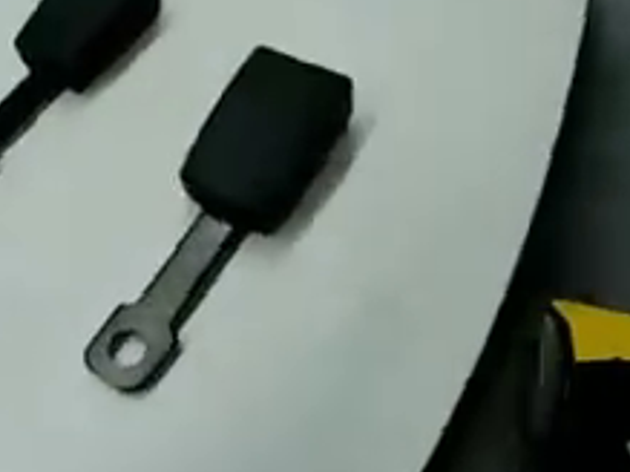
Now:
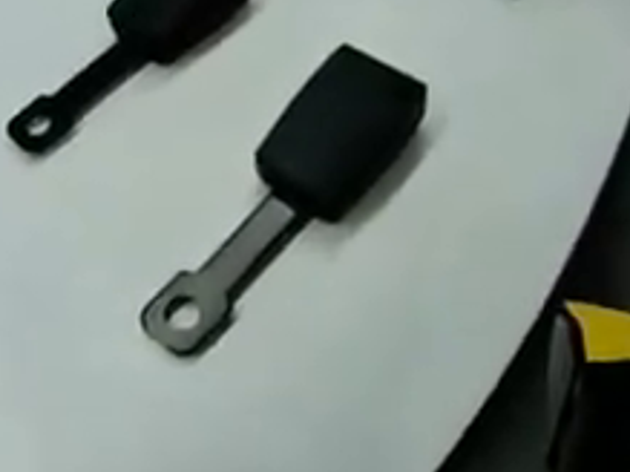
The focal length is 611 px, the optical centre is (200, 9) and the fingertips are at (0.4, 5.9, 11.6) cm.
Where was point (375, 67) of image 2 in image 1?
[295, 67]
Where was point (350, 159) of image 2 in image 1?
[280, 167]
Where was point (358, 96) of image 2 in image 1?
[280, 99]
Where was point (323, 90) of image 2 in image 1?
[243, 97]
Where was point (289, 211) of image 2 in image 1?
[224, 228]
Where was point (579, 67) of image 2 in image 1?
[509, 40]
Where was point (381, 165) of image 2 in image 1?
[312, 169]
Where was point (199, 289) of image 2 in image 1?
[141, 321]
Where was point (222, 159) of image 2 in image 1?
[148, 183]
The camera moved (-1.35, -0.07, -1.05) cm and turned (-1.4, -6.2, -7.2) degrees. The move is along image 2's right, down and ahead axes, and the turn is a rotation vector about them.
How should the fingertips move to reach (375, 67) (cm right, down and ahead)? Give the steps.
Same point in image 1: (295, 67)
Lens distortion: too large to triangulate
Depth by eye ~ 26.2 cm
Right of the camera ~ 7.7 cm
Down from the camera ~ 2.6 cm
Offset = (right, down, depth) - fingertips = (7.7, 2.6, 26.2) - (0.4, 5.9, 11.6) = (7.3, -3.3, 14.6) cm
Between the fingers? no
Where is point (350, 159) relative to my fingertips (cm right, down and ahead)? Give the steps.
Same point in image 1: (280, 167)
Lens distortion: too large to triangulate
Depth by eye ~ 23.6 cm
Right of the camera ~ 6.1 cm
Down from the camera ~ 6.1 cm
Offset = (right, down, depth) - fingertips = (6.1, 6.1, 23.6) - (0.4, 5.9, 11.6) = (5.7, 0.2, 12.0) cm
Between the fingers? no
